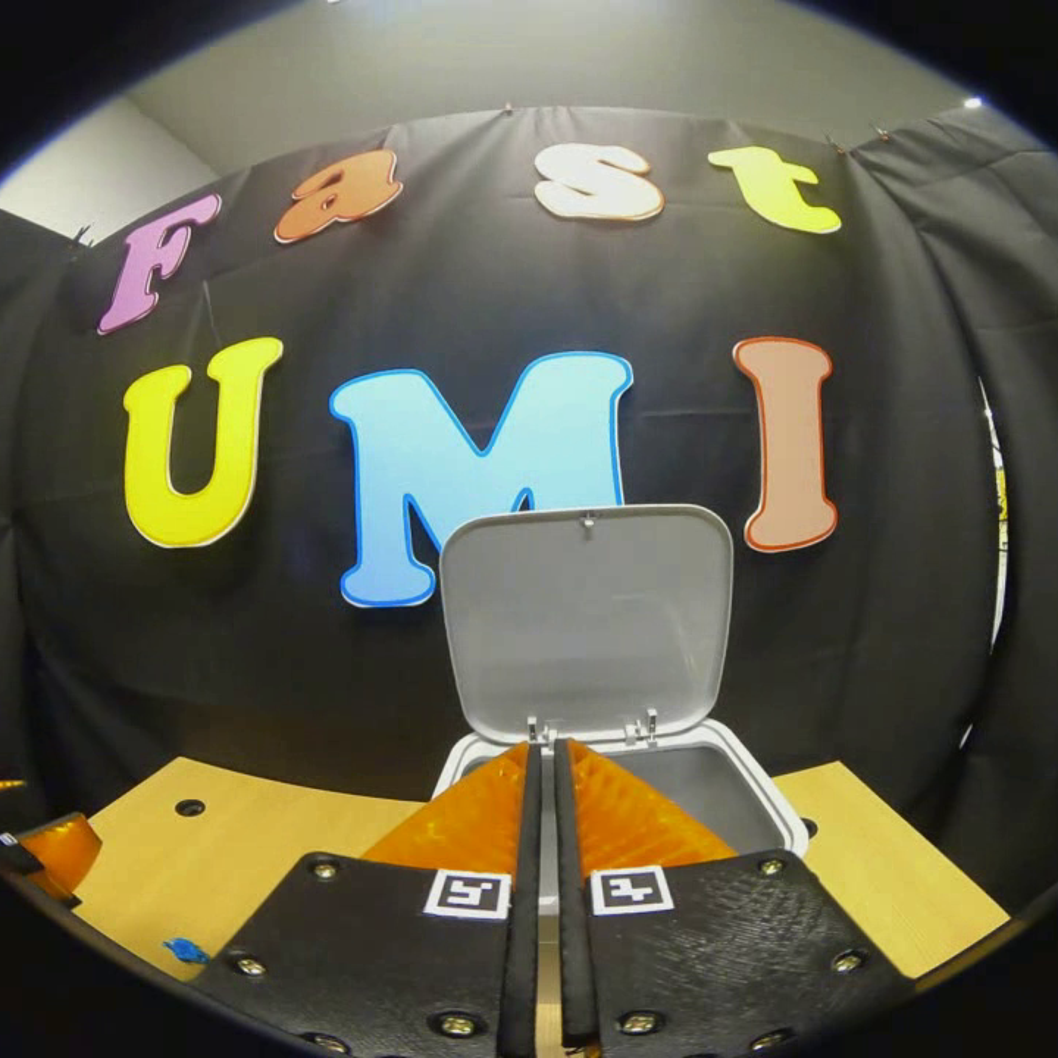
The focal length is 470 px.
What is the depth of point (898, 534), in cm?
52.0
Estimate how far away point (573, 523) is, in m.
0.29
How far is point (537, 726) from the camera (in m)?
0.33
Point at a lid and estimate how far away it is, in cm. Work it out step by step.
Position in the image: (581, 589)
Edges: (447, 630), (728, 618)
Size in the image = sqrt((728 - 447)^2 + (630 - 618)^2) = 281 px
Actual size: about 19.0 cm
Distance from the camera = focal length * actual size / size in the image = 470 * 19.0 / 281 = 31.8 cm
